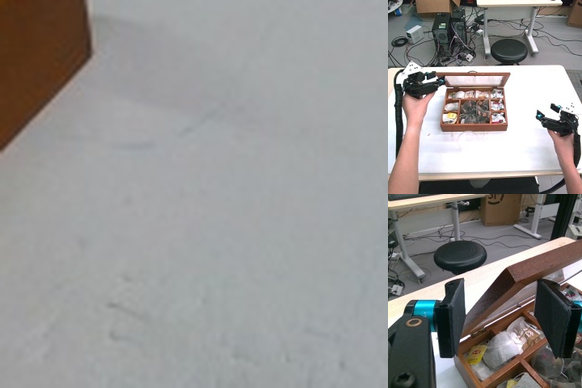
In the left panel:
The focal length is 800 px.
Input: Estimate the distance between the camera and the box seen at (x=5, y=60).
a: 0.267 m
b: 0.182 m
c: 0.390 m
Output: a: 0.267 m
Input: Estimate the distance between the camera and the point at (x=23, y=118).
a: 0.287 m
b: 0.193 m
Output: a: 0.287 m
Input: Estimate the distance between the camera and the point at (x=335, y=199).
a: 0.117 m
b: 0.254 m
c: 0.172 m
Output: b: 0.254 m
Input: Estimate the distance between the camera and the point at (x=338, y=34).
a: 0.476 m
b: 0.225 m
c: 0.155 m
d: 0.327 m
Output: d: 0.327 m
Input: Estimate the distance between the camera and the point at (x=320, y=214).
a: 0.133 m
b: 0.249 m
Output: b: 0.249 m
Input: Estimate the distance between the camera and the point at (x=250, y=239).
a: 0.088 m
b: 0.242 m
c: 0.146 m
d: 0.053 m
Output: b: 0.242 m
